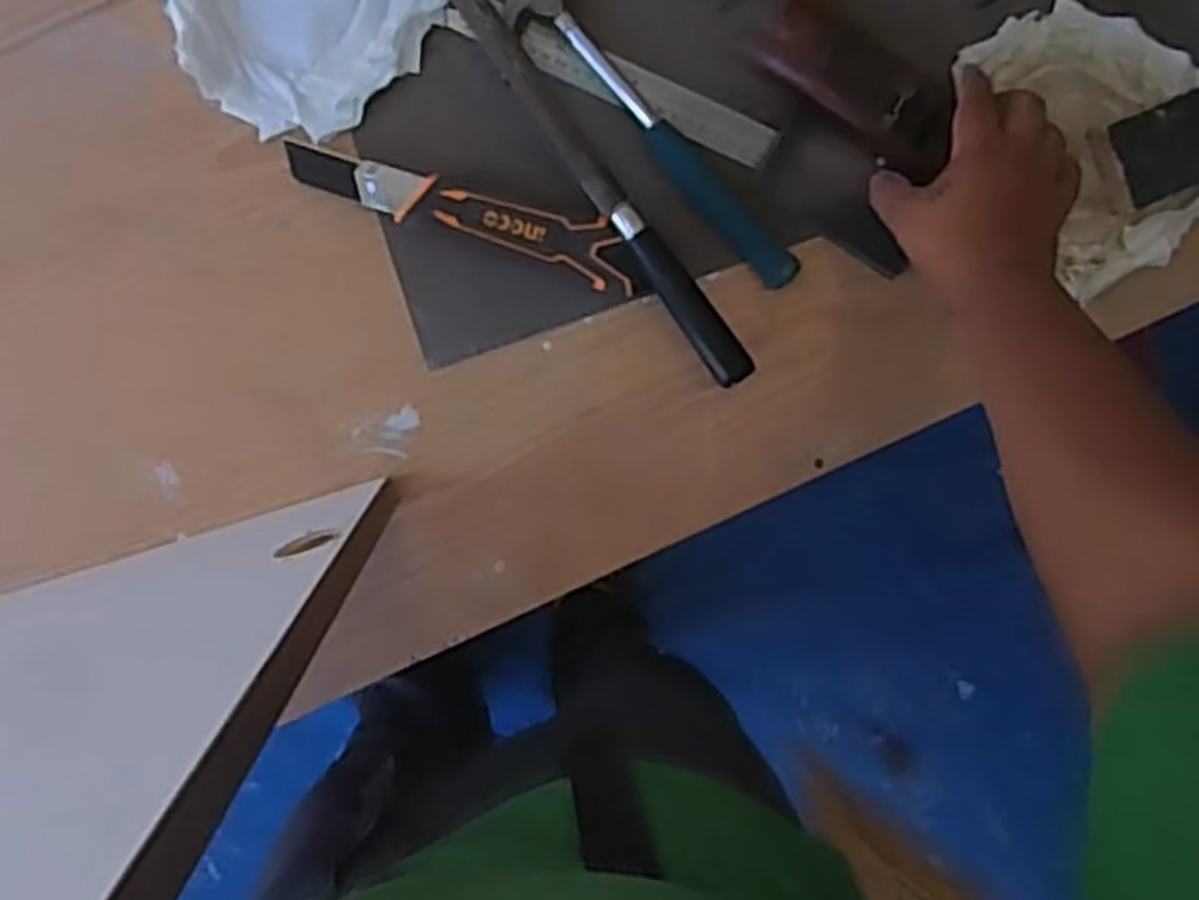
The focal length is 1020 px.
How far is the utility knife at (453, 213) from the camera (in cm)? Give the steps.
Opposite edges: (283, 148), (642, 272)
Real size parallel to the image plane ≈ 23.4 cm
Size in the image = sqrt((642 - 283)^2 + (272 - 148)^2) = 380 px
Depth = focal length * real size / size in the image = 1020 * 23.4 / 380 = 62.8 cm
